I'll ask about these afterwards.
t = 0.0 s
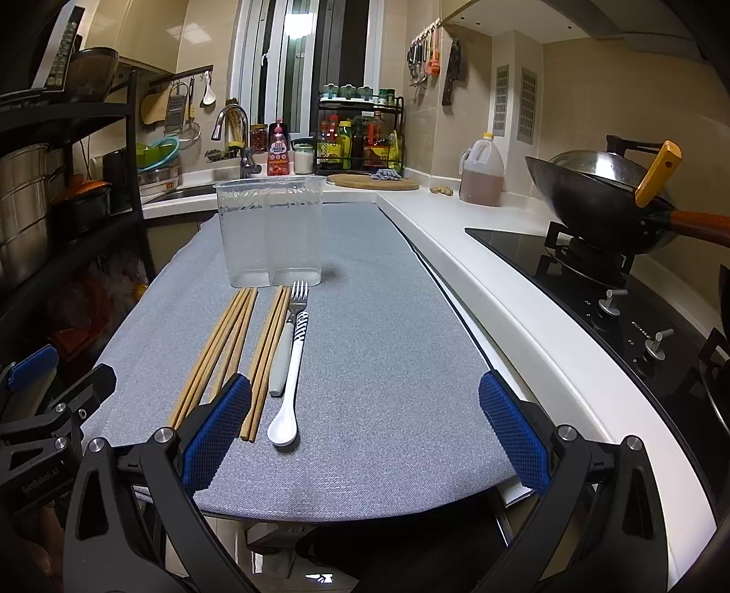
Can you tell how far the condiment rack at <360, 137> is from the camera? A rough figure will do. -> 114 centimeters
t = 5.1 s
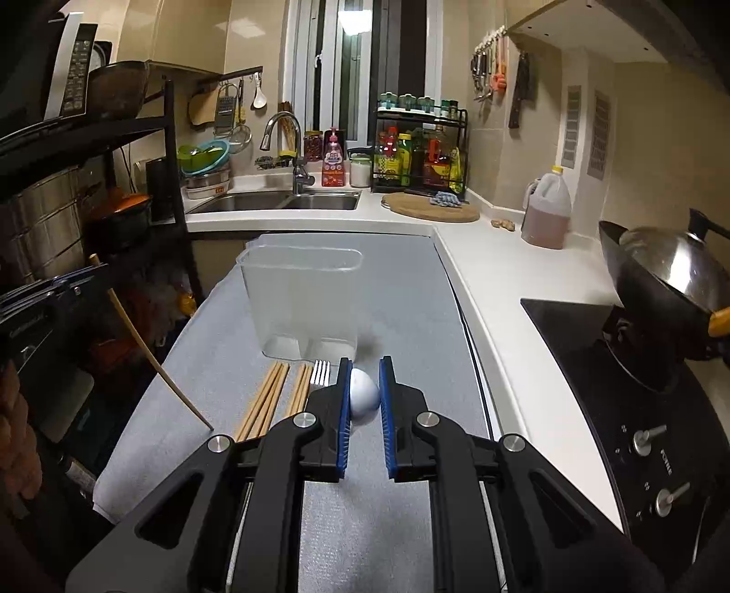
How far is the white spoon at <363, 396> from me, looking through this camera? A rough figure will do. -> 11 centimeters
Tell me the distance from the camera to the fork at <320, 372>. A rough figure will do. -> 37 centimeters
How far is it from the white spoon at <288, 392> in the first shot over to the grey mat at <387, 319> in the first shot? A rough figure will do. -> 16 centimeters
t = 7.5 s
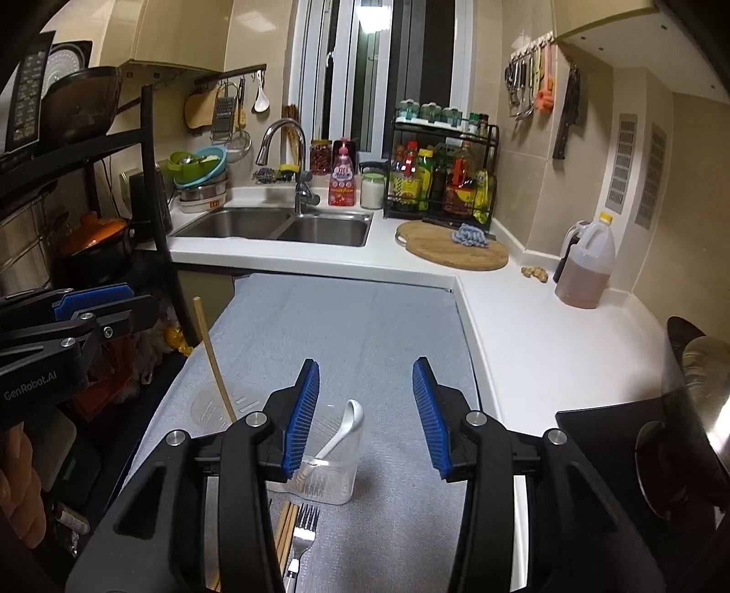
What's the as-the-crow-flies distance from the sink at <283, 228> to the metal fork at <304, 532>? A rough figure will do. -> 87 centimeters
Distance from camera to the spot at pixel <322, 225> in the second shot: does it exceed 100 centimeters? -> no
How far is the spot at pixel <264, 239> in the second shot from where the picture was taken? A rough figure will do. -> 77 centimeters
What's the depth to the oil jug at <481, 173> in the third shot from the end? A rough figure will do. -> 77 centimeters
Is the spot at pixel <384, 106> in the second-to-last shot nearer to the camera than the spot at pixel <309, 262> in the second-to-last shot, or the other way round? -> the spot at pixel <309, 262> in the second-to-last shot
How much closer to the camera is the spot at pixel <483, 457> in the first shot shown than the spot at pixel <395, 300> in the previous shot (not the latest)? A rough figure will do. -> 34 centimeters
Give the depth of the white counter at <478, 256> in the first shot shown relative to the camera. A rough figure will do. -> 40 centimeters
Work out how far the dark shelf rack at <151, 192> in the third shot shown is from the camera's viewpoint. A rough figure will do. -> 55 centimeters
